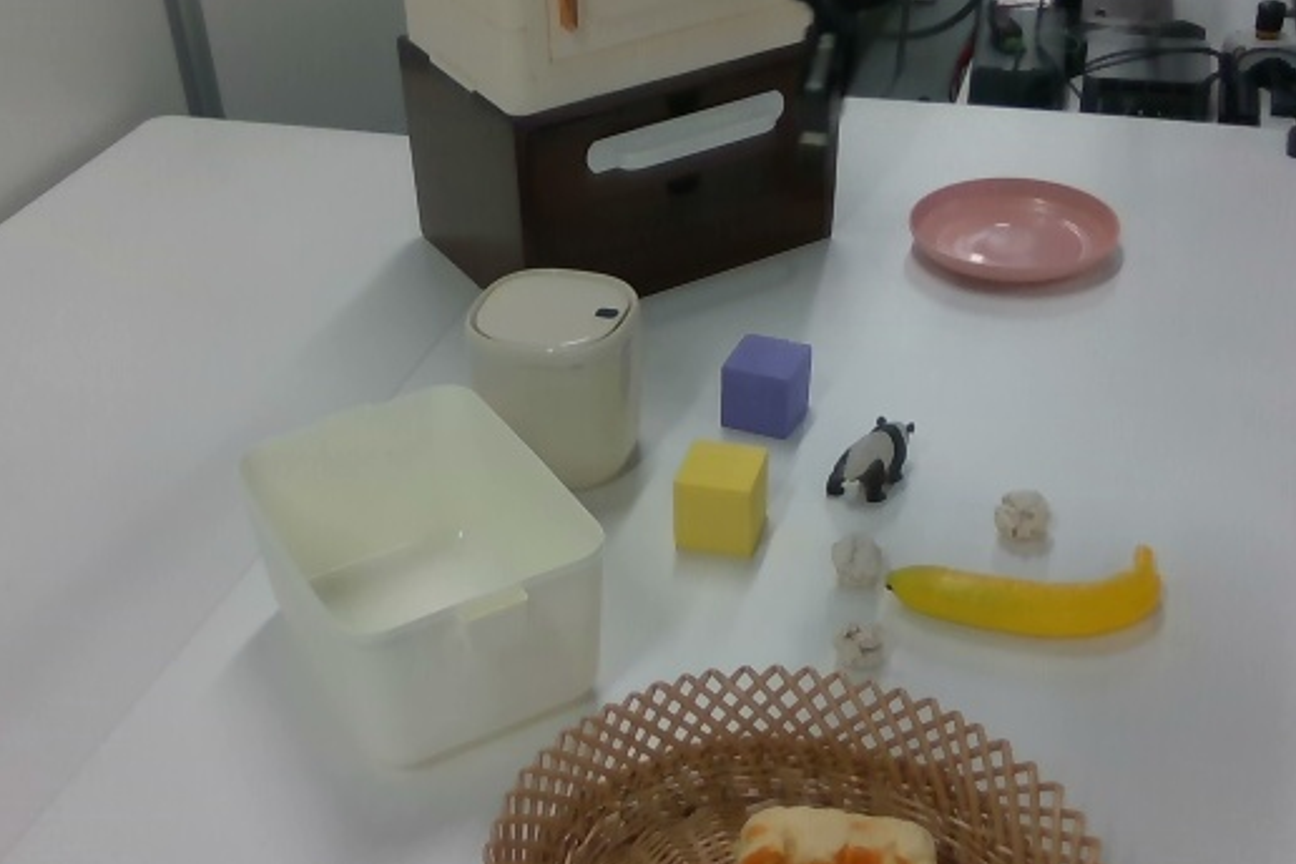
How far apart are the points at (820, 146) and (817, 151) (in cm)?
0.4
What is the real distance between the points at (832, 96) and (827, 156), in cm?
8.8
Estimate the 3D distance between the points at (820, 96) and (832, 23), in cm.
4.5
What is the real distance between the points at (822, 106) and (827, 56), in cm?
3.3
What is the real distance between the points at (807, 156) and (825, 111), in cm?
6.2
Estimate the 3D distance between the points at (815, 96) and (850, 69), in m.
0.042
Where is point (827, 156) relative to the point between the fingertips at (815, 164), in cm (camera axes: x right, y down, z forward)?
0.6, -0.2, -1.4
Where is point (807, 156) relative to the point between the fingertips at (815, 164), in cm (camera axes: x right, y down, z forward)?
-0.8, -0.1, -1.7
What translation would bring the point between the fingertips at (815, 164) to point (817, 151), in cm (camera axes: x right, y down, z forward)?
-0.2, -0.4, -2.2
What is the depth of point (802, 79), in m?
0.974
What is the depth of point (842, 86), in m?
1.015
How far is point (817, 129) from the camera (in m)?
1.042
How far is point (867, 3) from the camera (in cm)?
96.0
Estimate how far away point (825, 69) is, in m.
0.974
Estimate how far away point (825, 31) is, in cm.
97.3
